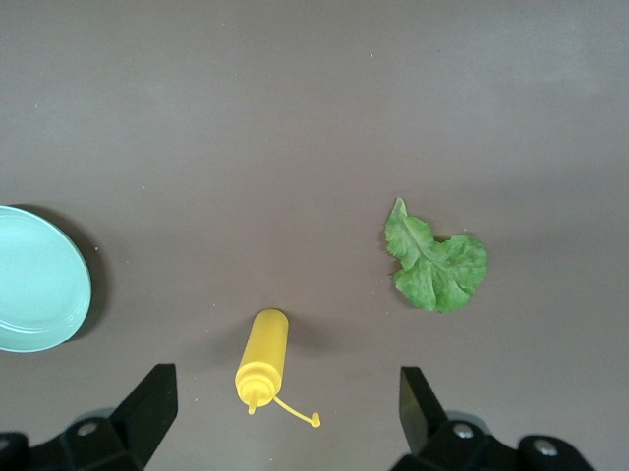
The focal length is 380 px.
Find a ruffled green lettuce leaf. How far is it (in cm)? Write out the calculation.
Position in the image: (437, 270)
Opposite edges: (386, 241), (476, 289)
Span in the image = sqrt((476 - 386)^2 + (289 - 241)^2) = 102 px
True span: about 13.9 cm
Distance = focal length * true span / span in the image = 380 * 13.9 / 102 = 51.8 cm
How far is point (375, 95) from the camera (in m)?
0.447
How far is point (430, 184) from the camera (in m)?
0.476
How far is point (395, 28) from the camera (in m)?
0.429
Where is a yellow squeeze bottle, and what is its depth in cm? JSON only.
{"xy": [263, 358], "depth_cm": 39.8}
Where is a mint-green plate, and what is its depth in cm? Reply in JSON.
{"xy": [34, 280], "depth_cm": 49.6}
